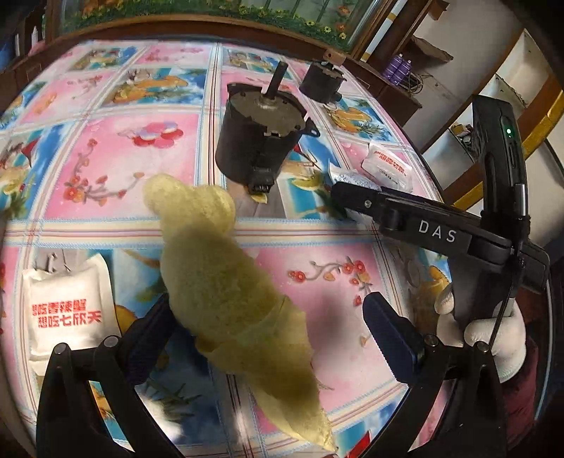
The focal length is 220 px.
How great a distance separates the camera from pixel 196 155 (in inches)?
6.54

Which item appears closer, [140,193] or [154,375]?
[154,375]

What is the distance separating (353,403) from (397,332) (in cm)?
8.9

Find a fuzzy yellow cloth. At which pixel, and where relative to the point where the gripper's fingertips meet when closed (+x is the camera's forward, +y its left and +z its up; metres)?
(226,292), offset (-0.043, 0.019, 0.009)

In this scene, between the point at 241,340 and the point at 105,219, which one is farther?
the point at 105,219

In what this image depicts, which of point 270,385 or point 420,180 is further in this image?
point 420,180

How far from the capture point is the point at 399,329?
74 mm

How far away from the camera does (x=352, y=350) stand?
0.131 m

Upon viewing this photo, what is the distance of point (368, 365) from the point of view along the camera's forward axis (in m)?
0.128

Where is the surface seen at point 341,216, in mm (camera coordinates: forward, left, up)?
(187, -62, 13)

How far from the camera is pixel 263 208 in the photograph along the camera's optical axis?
0.535ft

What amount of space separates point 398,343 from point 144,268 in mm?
138

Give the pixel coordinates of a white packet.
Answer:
(67,307)

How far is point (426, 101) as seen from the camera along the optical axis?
105.0cm

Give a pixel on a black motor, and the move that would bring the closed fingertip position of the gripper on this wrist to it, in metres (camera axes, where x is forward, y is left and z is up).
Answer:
(261, 141), offset (0.000, 0.006, 0.092)

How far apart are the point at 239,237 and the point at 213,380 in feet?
0.305

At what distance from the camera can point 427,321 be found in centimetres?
16.7

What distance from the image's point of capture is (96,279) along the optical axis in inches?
3.53

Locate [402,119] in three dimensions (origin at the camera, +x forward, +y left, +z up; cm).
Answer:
(121.9, -95.7, 81.4)

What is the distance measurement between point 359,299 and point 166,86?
1.028 ft
